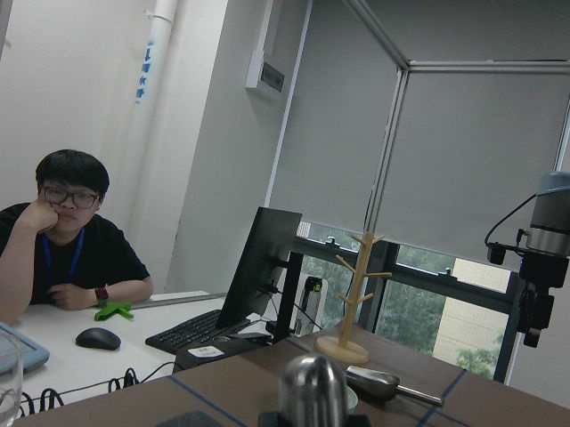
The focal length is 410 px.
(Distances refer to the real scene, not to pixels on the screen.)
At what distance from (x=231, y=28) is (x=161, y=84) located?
546mm

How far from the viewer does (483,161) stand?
2.369 metres

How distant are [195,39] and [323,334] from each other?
6.468 ft

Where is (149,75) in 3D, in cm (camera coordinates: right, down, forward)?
(-82.2, -85.1, 250.0)

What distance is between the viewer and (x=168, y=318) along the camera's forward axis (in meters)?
1.397

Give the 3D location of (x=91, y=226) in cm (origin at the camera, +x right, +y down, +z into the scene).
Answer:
(-64.3, 3.5, 137.2)

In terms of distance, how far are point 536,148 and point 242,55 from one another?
70.18 inches

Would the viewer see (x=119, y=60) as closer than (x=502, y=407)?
No

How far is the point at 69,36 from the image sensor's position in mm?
2237

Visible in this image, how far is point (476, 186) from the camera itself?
237.2cm

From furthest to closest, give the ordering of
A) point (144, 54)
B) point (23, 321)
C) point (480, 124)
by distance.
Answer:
1. point (144, 54)
2. point (480, 124)
3. point (23, 321)

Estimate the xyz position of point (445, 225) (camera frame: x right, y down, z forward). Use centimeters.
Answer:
(94.3, 5.7, 244.0)

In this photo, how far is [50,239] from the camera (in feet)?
4.154

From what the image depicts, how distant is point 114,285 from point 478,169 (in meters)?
2.009

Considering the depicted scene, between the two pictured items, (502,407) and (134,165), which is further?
(134,165)

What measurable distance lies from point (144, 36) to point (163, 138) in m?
0.685

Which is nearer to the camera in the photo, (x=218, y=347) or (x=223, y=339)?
(x=218, y=347)

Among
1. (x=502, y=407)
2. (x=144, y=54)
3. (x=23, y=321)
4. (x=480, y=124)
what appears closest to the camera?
(x=502, y=407)

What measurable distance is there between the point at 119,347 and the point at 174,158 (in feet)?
5.084

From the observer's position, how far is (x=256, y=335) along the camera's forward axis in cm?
130.0

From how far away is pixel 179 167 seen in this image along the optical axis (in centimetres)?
242.9

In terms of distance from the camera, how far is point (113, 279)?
57.17 inches

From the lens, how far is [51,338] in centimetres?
105.0
